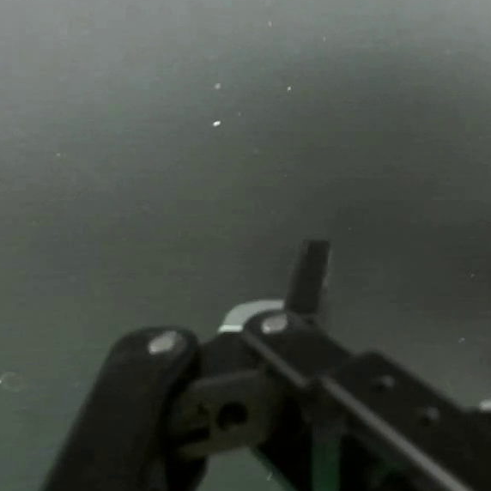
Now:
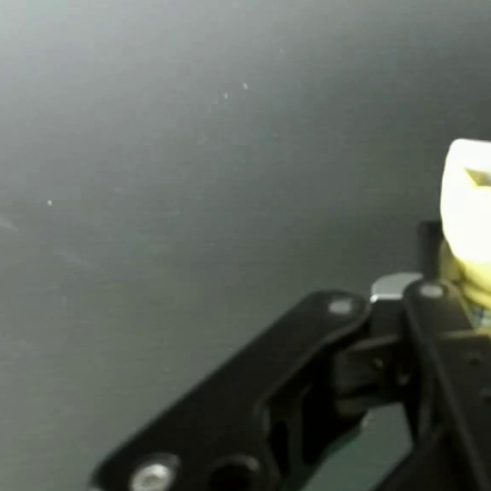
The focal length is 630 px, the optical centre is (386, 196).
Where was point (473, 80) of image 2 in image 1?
[23, 94]
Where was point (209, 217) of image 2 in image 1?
out of view
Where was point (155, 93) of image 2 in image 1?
out of view
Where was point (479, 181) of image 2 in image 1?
moved
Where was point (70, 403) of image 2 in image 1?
out of view
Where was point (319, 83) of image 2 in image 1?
out of view
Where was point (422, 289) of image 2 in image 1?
on the gripper
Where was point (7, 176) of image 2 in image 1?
out of view
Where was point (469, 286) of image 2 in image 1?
moved
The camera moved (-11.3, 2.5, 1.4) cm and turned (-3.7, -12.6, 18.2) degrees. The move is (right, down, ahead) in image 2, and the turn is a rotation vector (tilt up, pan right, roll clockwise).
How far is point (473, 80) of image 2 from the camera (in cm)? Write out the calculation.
In image 1: (23, 94)
Lens distortion: small
Corrected for the turn = (23, 94) rotated by (3.7, 12.6, -18.2) degrees = (168, 152)
Parallax in x = 168 - 473 = -305 px
Pixels from centre = 168 - 386 = -218 px
Depth = (focal length * move right - pixels from centre * move ahead) / parallax = (630 * (-11.3) - (-218) * 1.4) / (-305) = (-7119 - (-305.2)) / (-305) = -6813.8 / (-305) = 22.3 cm
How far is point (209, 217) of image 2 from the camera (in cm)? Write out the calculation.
In image 1: out of view, so can't triangulate
Depth: about 25.4 cm
